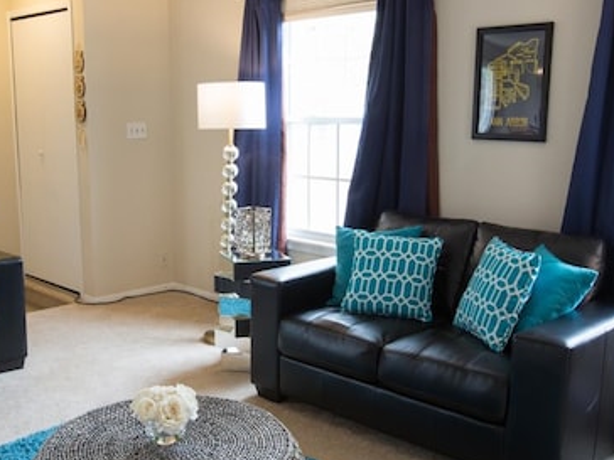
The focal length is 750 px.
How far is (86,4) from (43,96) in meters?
0.87

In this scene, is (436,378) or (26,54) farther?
(26,54)

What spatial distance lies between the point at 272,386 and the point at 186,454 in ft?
4.54

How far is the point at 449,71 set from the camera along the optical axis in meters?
3.76

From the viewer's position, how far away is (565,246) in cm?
314

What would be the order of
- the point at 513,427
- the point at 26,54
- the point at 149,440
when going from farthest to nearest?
the point at 26,54
the point at 513,427
the point at 149,440

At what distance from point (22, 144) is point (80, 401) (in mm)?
2907

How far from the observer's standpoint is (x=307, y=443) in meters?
3.06

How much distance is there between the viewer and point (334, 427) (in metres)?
3.22

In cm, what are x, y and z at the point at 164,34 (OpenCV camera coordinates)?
(-102, -140, 531)

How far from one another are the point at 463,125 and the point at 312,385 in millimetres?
1495

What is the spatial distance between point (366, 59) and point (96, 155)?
2.01 meters

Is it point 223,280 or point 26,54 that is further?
point 26,54

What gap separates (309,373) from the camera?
10.7ft

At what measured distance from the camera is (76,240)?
5.23m

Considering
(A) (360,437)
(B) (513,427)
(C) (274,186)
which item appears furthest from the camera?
(C) (274,186)

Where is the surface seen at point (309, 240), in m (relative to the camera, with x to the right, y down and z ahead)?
(0.01, 0.06, 4.66)

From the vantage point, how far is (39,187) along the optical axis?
18.3 ft

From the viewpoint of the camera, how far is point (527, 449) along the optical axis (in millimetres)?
2581

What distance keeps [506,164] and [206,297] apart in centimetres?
253

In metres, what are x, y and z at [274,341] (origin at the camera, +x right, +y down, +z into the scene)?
(-0.15, 0.51, 3.39)

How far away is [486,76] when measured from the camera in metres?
3.61

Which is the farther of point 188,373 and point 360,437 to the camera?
point 188,373
